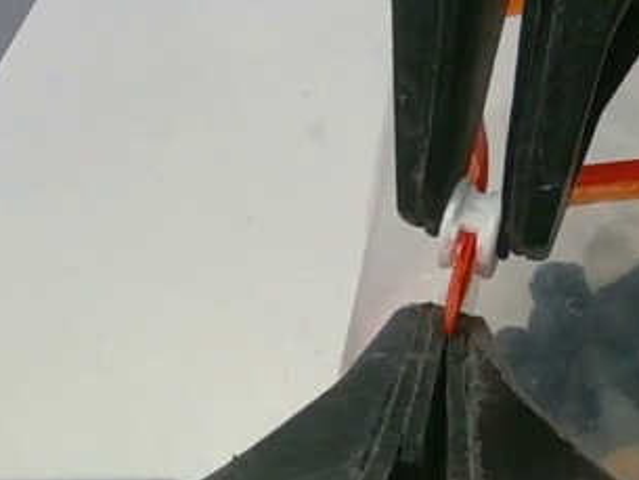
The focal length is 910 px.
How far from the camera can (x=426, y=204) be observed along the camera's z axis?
0.144 m

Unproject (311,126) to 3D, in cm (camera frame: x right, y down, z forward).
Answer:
(-0.3, -7.3, 59.3)

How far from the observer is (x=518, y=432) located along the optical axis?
0.293ft

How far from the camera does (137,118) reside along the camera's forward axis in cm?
68.7

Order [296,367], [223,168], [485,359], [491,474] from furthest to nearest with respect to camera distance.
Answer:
[223,168] → [296,367] → [485,359] → [491,474]

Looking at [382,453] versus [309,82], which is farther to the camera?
[309,82]

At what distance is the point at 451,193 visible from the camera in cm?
14.5

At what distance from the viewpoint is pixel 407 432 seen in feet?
0.305

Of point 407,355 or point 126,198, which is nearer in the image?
point 407,355

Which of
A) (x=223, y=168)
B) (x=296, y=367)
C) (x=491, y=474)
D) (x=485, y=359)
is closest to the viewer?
(x=491, y=474)

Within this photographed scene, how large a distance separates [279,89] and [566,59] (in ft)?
1.693

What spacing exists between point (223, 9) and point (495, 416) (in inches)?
25.87

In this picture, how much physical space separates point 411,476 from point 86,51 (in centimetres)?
72.7

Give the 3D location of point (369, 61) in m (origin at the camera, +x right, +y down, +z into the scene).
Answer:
(0.035, -0.118, 0.603)

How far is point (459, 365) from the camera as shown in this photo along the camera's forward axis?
0.113m

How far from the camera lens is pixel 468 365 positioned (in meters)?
0.112

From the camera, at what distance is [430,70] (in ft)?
0.432

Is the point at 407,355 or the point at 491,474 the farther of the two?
the point at 407,355

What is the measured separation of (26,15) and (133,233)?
13.28 inches

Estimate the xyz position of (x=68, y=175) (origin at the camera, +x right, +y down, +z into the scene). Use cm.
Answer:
(-17.4, -4.6, 68.4)

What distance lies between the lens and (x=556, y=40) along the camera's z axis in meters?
0.122
